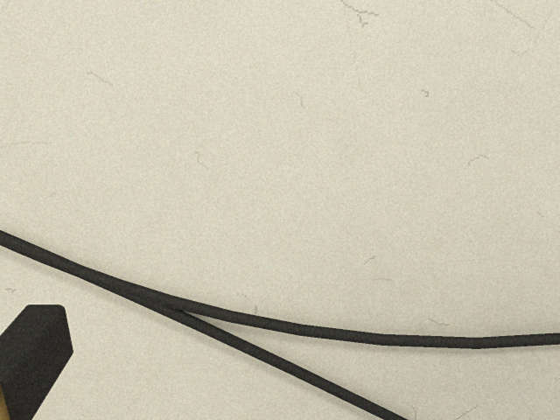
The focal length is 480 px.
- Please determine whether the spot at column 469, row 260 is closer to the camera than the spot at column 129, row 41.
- no
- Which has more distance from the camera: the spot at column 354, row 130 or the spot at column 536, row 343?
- the spot at column 536, row 343
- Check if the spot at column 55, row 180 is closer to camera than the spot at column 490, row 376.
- yes
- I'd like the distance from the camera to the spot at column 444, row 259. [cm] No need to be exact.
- 20 cm
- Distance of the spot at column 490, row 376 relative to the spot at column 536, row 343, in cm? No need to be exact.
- 3 cm
